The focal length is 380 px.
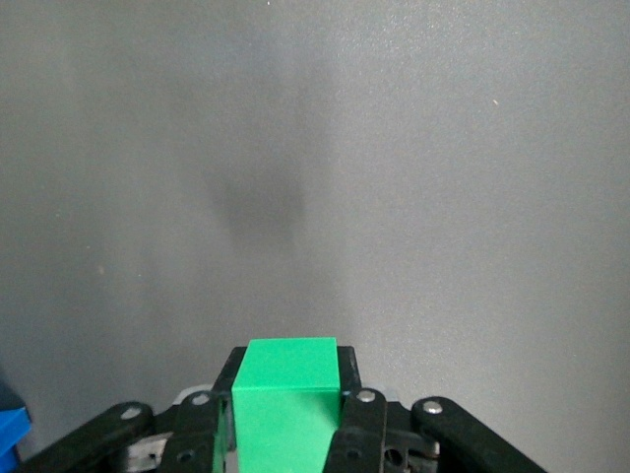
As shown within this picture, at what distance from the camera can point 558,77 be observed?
0.210 meters

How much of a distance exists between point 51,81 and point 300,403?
0.733 ft

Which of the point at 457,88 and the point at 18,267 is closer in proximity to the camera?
the point at 457,88

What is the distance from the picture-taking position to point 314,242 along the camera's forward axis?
23.4cm

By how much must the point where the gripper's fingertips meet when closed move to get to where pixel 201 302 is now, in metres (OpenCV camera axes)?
(-0.064, -0.023, 0.079)

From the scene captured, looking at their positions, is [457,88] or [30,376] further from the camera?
[30,376]

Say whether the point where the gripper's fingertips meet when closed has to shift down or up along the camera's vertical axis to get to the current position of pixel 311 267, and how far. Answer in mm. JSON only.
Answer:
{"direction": "up", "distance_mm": 46}

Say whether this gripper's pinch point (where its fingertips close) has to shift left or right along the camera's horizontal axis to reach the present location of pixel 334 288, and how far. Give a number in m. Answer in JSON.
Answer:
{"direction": "right", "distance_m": 0.020}

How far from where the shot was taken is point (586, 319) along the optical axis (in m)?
0.243

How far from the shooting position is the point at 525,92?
213 millimetres

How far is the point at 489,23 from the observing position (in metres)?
0.205

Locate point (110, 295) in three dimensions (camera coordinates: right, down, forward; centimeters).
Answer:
(-13.2, 3.5, 24.2)

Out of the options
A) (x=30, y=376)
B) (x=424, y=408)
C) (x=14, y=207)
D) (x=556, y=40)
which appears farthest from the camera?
(x=30, y=376)

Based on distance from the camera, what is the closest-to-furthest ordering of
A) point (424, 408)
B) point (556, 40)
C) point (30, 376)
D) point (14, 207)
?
point (424, 408) → point (556, 40) → point (14, 207) → point (30, 376)

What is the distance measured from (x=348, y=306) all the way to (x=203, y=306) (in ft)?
0.305

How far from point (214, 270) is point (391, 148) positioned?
0.428 feet

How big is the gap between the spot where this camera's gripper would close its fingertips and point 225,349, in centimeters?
10.0

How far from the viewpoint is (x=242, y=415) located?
0.400 ft

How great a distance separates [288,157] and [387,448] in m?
0.163

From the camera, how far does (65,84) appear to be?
0.215 meters

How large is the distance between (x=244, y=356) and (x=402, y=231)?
0.427ft

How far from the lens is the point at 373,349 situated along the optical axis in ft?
0.820

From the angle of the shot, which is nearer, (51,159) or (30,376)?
(51,159)

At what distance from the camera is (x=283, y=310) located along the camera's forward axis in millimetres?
244

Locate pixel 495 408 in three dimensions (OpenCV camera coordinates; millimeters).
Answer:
(121, 115, 259)

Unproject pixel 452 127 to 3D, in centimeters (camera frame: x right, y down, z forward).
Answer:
(7.7, -6.5, 21.8)

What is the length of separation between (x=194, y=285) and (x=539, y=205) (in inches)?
8.55
